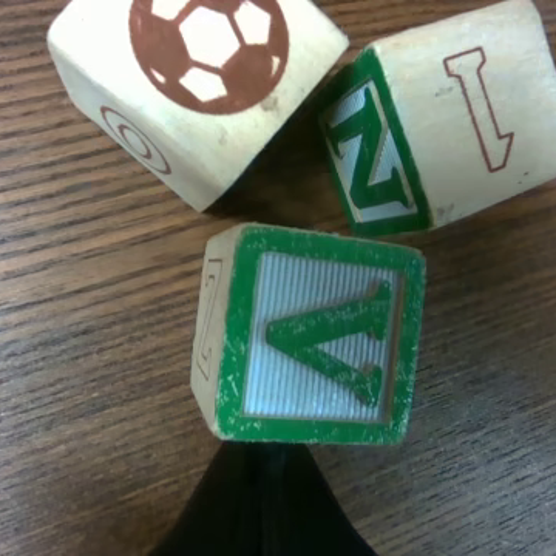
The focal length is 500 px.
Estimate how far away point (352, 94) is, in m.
0.084
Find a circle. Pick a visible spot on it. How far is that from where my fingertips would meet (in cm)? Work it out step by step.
Where the fingertips would meet: pixel (260, 456), depth ≈ 9.5 cm
Circle: pixel (210, 44), depth ≈ 6.8 cm
Ahead = object depth - fingertip depth = 6.8 - 9.5 = -2.7 cm
Right of the fingertips ≈ -0.6 cm
Down from the fingertips ≈ -6.6 cm
Straight-line distance = √(ahead² + right² + down²) = √((-2.7)² + (-0.6)² + (-6.6)²) = 7.2 cm
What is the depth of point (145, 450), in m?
0.097
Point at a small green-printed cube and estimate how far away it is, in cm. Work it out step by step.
Location: (311, 295)
Opposite edges: (295, 441), (318, 233)
Size in the image = √((318 - 295)² + (441 - 233)²) = 209 px
Physical size ≈ 3.0 cm
Depth = focal length × physical size / size in the image = 500 × 3.0 / 209 = 7.2 cm
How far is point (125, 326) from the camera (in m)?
0.095
